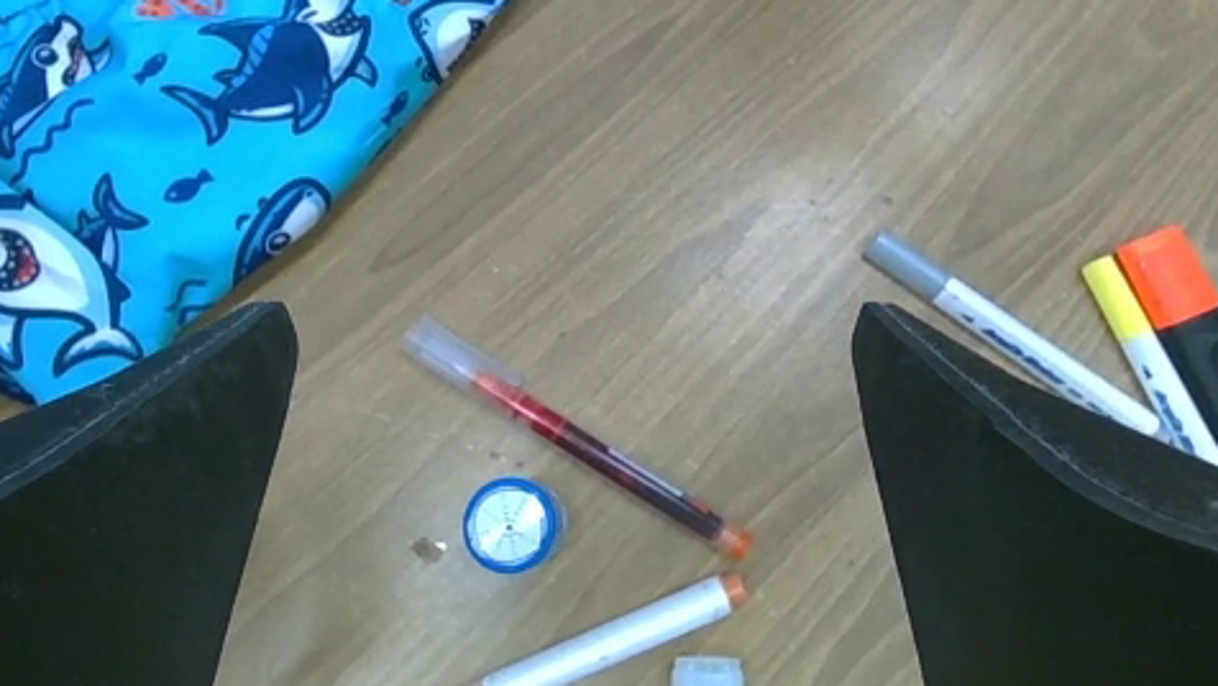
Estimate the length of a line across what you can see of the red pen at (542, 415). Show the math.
Actual size: about 14.3 cm
Endpoints: (410, 330), (750, 549)
Apparent size = sqrt((750 - 410)^2 + (549 - 330)^2) = 404 px
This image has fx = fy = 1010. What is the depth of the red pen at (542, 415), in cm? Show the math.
Depth = focal length * actual size / apparent size = 1010 * 14.3 / 404 = 35.8 cm
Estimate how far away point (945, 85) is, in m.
0.40
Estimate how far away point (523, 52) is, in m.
0.41
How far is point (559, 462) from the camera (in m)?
0.36
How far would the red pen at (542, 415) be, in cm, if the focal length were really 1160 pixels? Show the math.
Depth = focal length * actual size / apparent size = 1160 * 14.3 / 404 = 41.1 cm
